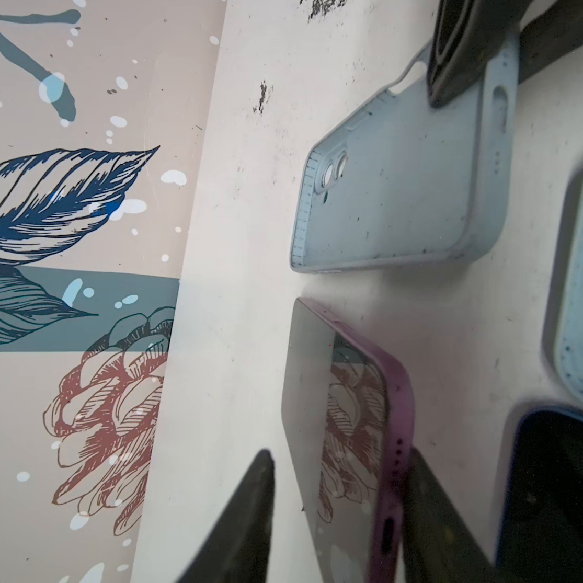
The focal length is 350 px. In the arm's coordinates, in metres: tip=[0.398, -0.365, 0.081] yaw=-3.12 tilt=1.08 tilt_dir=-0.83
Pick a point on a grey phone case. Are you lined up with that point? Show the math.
Grey phone case: at (407, 174)
Going straight down, the gripper lands at: (467, 431)
Offset right in the image ≈ 0.006 m (measured parallel to the ground, though from here the point appears left of the landing spot)
Offset up in the image ≈ 0.088 m
Image right, in the arm's axes = (cos(yaw), sin(yaw)) = (cos(-3.12), sin(-3.12)) = (-1.000, -0.022)
Image up, in the arm's axes = (-sin(yaw), cos(yaw)) = (0.022, -1.000)
Move = offset right · image right + offset up · image up = 0.006 · (-1.000, -0.022) + 0.088 · (0.022, -1.000) = (-0.004, -0.088) m
Goal = tip + move = (0.398, -0.365) + (-0.004, -0.088) = (0.394, -0.453) m
Length of the move = √((-0.004)² + (-0.088)²) = 0.088 m
Lined up (within 0.02 m)? 0.088 ≥ 0.02, so no
